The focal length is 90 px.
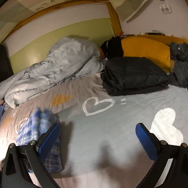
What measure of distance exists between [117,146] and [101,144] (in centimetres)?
4.4

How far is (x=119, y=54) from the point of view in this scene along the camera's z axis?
0.76 m

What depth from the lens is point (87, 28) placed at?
0.87m

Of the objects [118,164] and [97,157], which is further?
[97,157]

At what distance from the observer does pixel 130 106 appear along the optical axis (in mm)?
290

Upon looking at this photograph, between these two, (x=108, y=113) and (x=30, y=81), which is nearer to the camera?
(x=108, y=113)

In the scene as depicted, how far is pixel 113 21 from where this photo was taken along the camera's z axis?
866 millimetres

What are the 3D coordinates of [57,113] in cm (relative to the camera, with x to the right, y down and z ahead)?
(-17.7, 9.2, 39.2)

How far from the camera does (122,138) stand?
0.21m

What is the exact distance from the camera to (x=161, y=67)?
42.5cm

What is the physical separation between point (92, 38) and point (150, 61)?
850mm

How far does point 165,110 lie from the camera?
0.22 metres

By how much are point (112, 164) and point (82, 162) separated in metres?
0.08

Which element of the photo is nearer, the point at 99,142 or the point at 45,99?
the point at 99,142

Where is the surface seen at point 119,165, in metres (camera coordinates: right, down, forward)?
(0.055, 0.162, 0.148)

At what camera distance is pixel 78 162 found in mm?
178

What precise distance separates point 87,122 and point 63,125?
0.10 m
